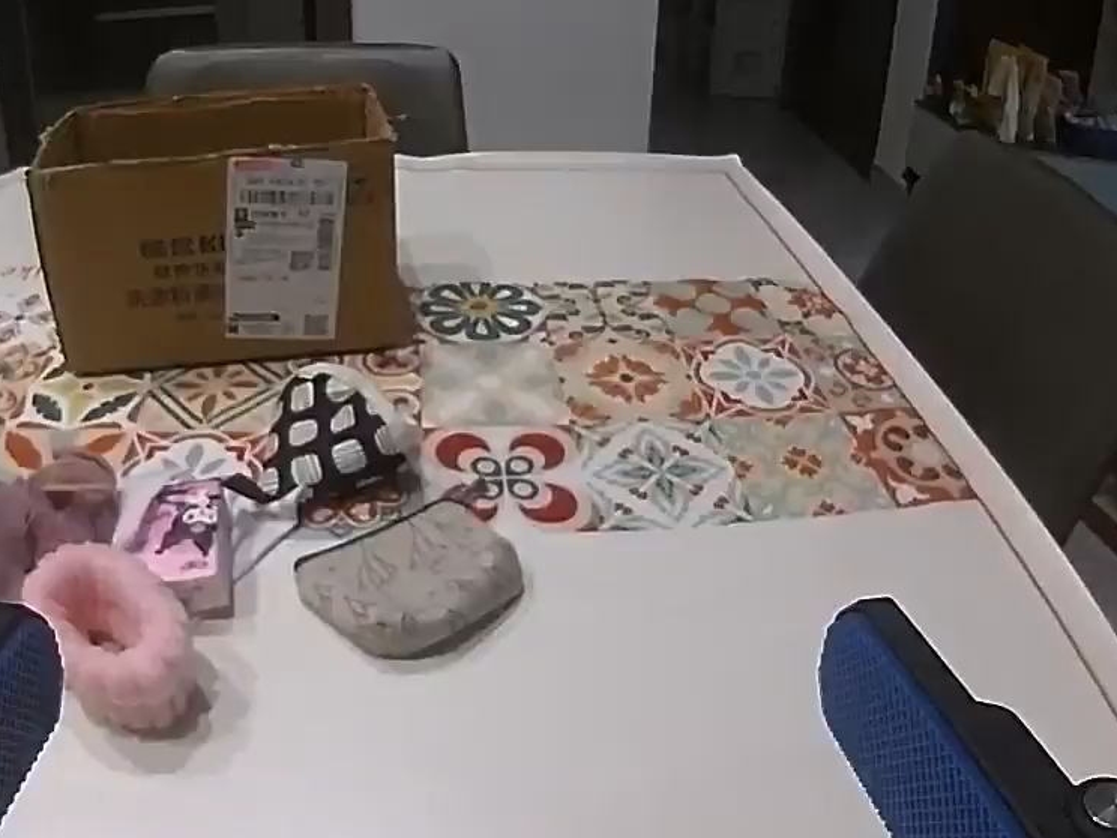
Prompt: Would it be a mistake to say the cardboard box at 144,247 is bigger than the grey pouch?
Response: No

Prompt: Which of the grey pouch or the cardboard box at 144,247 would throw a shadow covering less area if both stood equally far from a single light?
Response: The grey pouch

